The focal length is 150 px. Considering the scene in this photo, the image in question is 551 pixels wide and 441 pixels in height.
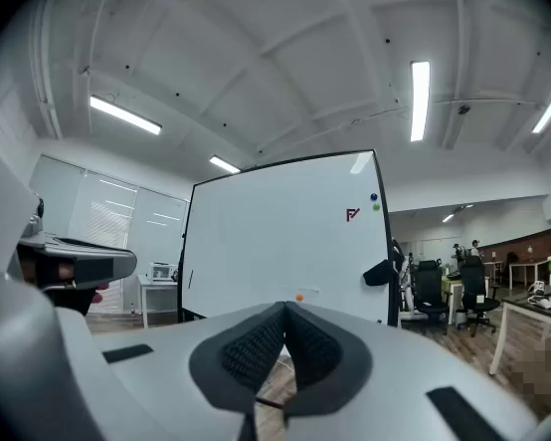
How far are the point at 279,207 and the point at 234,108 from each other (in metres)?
2.886

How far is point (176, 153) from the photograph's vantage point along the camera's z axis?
3.363 metres

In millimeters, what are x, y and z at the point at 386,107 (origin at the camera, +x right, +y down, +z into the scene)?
(2069, -2206, 2061)

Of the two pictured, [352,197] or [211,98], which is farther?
[211,98]

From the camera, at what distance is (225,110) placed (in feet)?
8.474

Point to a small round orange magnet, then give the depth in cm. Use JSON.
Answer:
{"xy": [300, 297], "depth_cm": 61.7}

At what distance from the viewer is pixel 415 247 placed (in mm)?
3220

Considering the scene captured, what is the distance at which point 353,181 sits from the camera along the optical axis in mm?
655

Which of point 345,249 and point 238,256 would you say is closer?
point 345,249

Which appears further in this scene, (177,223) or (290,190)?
(177,223)

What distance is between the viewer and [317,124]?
2937mm

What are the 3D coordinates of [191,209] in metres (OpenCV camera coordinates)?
(-0.637, -0.086, 1.067)

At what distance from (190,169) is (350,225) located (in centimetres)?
450.0

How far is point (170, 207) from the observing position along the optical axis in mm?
3136

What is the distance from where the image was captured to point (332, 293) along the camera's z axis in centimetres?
57.0

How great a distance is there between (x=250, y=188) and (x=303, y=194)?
33.3 cm

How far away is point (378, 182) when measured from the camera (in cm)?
60.6

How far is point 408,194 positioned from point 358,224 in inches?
158.13
